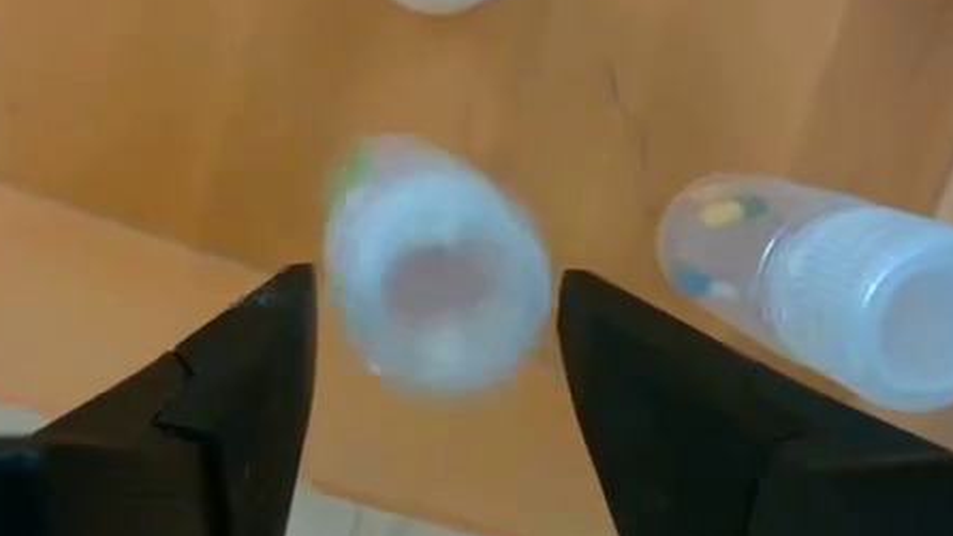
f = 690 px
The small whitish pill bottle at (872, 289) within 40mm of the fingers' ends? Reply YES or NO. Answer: NO.
